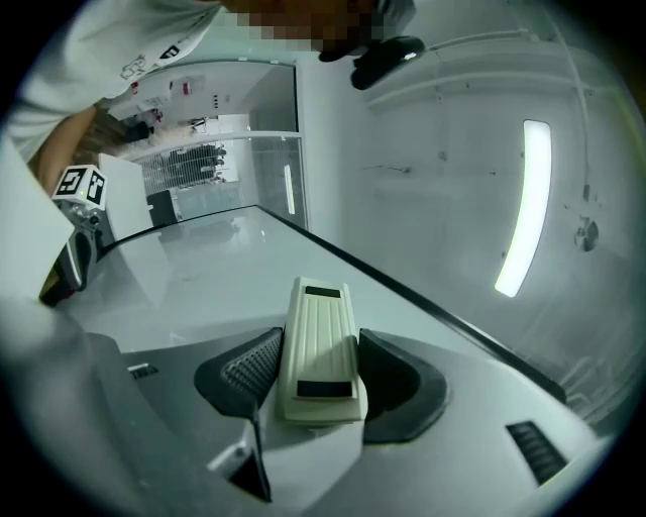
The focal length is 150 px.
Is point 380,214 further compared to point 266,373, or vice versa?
point 380,214

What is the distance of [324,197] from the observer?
1.880 m

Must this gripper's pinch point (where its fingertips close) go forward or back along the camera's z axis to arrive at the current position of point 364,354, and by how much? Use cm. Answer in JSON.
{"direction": "back", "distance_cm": 2.4}

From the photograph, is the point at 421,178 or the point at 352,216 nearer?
the point at 421,178

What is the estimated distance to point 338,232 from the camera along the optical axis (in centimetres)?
222.6

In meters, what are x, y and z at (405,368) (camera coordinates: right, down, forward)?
(0.034, 0.046, 0.051)

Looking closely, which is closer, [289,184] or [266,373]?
[266,373]

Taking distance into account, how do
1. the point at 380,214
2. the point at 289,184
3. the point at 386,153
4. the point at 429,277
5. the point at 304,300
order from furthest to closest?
1. the point at 380,214
2. the point at 429,277
3. the point at 386,153
4. the point at 289,184
5. the point at 304,300

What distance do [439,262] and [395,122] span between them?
6.522ft

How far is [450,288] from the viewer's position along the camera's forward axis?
182.4 cm

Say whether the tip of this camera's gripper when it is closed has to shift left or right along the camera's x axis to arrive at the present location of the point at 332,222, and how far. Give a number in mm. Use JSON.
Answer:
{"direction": "right", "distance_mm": 129}

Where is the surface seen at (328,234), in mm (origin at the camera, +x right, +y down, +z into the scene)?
(66, -333, 2136)

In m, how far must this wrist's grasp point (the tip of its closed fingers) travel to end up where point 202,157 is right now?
1.739

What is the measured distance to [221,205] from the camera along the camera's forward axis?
1301mm

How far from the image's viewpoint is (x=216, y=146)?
105.2 centimetres

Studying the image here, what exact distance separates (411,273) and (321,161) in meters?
2.184

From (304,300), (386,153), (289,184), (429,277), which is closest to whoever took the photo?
(304,300)

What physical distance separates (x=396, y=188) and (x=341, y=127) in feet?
3.771

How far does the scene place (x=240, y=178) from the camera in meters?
1.301

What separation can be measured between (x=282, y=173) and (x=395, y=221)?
181.9cm

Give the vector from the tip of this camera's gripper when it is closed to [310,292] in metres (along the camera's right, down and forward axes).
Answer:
(-0.004, -0.025, 0.015)

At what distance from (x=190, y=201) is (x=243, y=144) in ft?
2.445

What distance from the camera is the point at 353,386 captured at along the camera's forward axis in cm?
7.2

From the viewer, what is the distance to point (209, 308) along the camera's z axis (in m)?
0.163

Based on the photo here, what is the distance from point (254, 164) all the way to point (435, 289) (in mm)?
2918

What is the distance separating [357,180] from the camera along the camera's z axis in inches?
80.70

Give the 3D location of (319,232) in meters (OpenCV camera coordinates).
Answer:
(-0.059, -0.344, 2.031)
